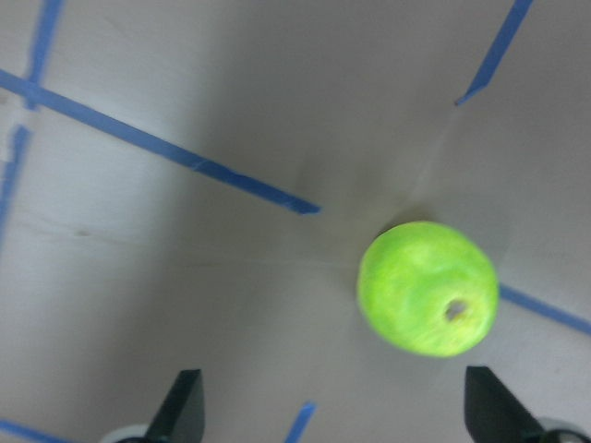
The camera's distance to the point at (324,257) is greater than its distance to the point at (526,426) by 182 mm.
Along the camera's viewing axis, the point at (144,244) is 283 mm out.
The direct distance between the point at (144,244) and the point at (526,426) works out to 239 mm.
Measured point to point, the point at (381,83) and the point at (430,358) are 200 mm apart.
Between the point at (429,108) and the point at (430,358), the one closer to the camera is the point at (429,108).
The point at (356,188) sits 281 mm from the camera.
